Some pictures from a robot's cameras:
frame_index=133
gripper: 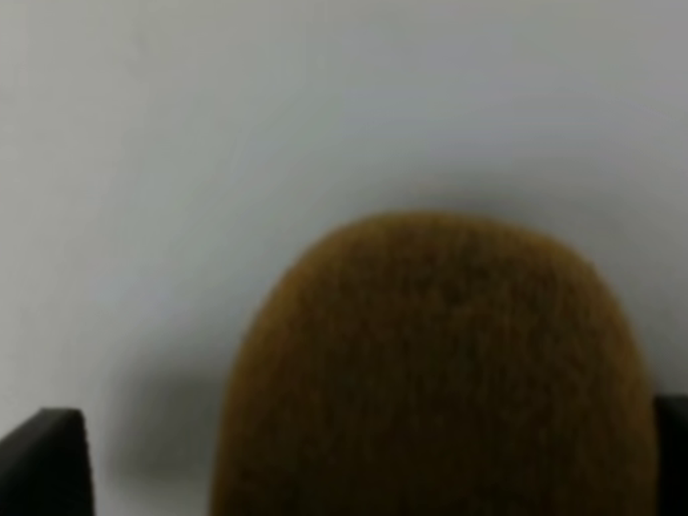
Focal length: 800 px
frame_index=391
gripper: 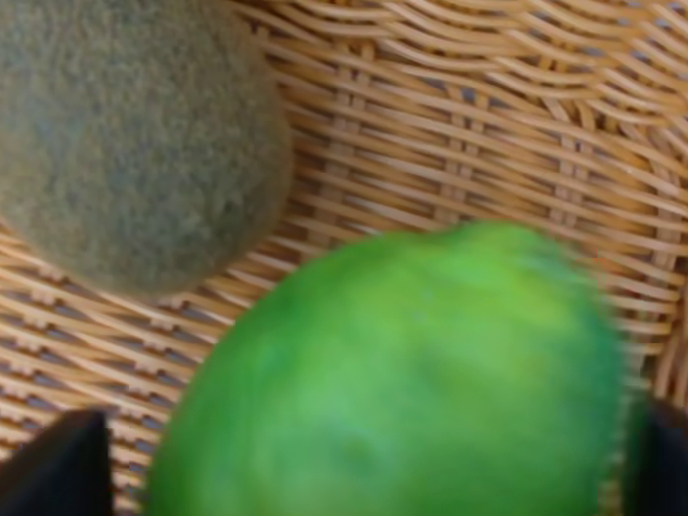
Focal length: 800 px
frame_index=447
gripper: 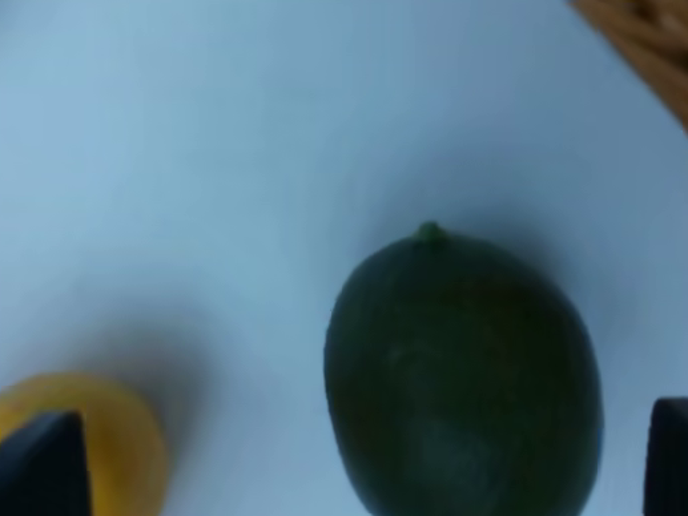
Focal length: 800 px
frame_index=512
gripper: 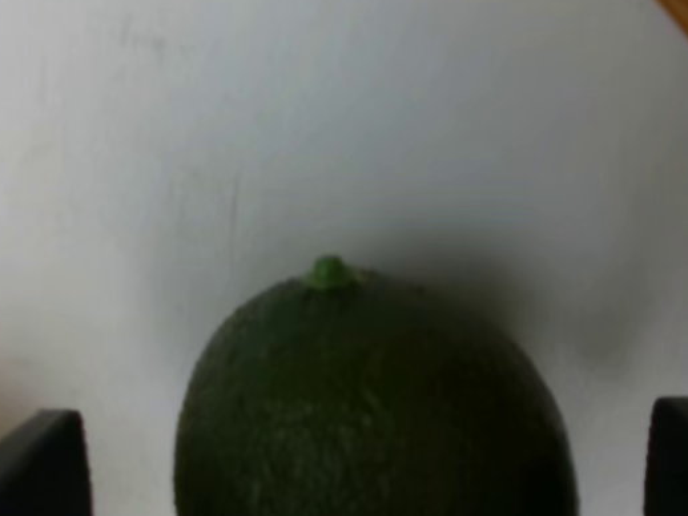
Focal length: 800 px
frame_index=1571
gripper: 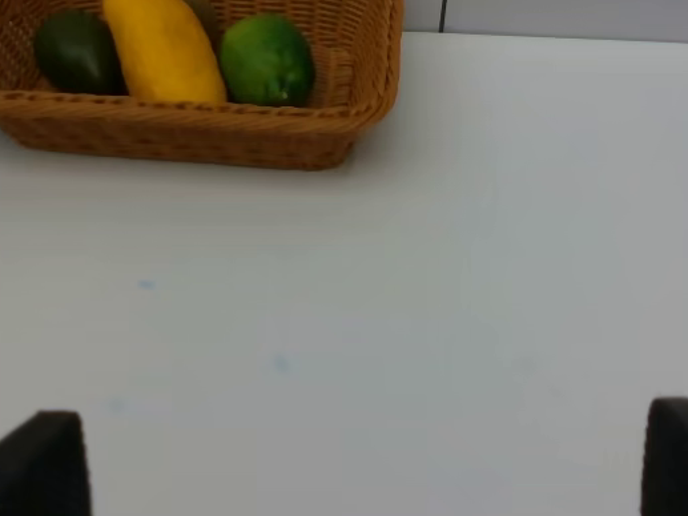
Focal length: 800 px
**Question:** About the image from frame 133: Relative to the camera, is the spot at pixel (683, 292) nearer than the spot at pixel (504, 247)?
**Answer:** no

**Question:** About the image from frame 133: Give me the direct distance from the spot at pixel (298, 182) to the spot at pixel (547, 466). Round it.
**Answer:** about 6 centimetres

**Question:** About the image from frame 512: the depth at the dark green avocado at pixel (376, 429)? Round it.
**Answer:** about 10 centimetres

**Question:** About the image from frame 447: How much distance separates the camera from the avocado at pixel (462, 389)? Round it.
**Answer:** about 15 centimetres

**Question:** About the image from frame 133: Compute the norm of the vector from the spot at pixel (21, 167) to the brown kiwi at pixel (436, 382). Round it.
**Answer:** about 8 centimetres

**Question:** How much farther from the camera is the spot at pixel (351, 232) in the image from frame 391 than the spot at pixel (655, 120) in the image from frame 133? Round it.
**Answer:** 6 centimetres

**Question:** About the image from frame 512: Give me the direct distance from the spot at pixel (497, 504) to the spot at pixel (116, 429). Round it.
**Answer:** about 8 centimetres

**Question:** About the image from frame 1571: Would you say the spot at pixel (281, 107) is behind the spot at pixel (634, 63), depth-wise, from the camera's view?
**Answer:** no

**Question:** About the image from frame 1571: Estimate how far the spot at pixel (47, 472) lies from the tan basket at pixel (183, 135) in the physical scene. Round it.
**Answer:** about 42 centimetres

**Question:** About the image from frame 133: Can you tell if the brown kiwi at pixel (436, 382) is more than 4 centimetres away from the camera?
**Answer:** yes

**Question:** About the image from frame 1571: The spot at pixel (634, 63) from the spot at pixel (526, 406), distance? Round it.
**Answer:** about 34 centimetres

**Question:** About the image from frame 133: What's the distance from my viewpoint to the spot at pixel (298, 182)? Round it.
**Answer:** about 13 centimetres

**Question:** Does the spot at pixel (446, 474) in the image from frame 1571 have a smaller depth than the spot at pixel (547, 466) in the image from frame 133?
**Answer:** no

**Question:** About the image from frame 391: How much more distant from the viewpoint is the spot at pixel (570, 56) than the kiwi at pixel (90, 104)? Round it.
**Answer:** about 4 centimetres

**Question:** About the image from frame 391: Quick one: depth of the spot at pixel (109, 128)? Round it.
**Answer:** about 13 centimetres

